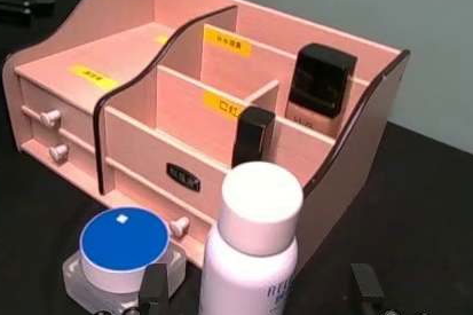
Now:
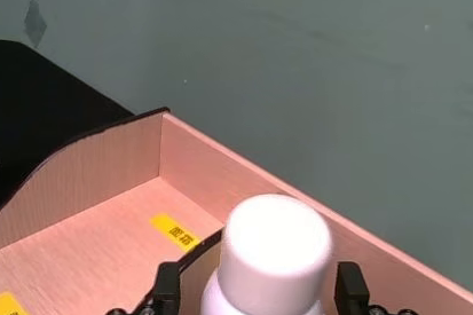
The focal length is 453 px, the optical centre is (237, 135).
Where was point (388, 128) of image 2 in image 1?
out of view
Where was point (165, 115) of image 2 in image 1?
out of view
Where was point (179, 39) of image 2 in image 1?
out of view
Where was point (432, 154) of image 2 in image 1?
out of view
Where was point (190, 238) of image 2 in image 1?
hidden
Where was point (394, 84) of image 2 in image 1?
out of view
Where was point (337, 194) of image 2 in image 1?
hidden
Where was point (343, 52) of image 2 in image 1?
out of view
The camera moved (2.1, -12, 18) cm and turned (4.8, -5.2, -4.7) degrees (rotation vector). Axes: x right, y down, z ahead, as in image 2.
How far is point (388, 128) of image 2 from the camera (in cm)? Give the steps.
Match in image 1: out of view, so can't triangulate
Depth: about 36.8 cm
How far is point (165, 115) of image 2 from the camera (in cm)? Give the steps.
Match in image 1: out of view, so can't triangulate
Depth: about 31.3 cm
